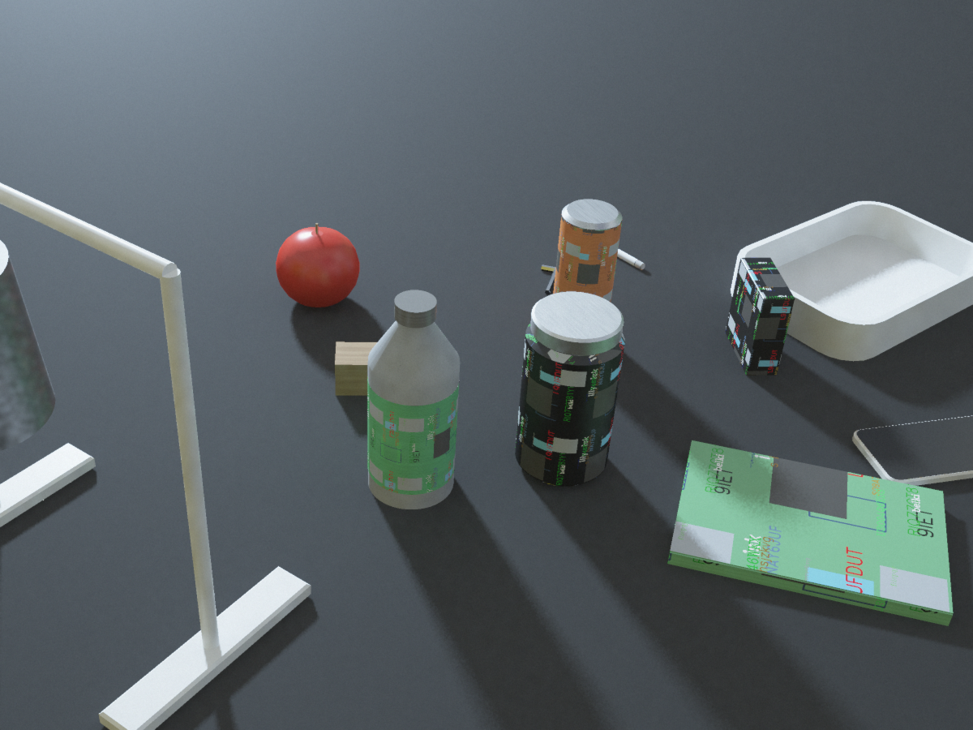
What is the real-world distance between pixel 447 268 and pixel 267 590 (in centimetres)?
47.9

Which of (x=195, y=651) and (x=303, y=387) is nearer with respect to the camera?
(x=195, y=651)

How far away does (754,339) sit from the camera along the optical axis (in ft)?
3.47

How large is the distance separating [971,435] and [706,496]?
261 mm

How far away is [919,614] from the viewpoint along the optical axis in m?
0.84

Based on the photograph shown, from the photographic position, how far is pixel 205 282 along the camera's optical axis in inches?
45.67

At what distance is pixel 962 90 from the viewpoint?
1.70 metres

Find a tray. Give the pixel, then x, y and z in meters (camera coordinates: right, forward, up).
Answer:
[867, 277], at (0.395, 1.235, 0.090)

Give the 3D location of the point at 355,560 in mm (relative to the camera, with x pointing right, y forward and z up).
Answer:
(-95, 862, -142)

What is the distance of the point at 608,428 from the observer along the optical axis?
3.030ft

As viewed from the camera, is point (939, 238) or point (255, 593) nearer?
point (255, 593)

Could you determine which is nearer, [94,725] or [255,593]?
[94,725]

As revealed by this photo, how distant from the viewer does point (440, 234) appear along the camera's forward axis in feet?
4.15

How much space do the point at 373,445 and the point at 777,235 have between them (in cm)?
53.8

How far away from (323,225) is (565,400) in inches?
18.86

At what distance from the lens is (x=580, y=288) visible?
105.4cm

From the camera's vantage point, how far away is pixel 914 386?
1.08 meters

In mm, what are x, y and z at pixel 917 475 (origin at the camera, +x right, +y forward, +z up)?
(349, 965, -90)

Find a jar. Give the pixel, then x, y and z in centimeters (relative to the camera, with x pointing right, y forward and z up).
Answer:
(569,388), at (6.1, 88.0, -1.7)
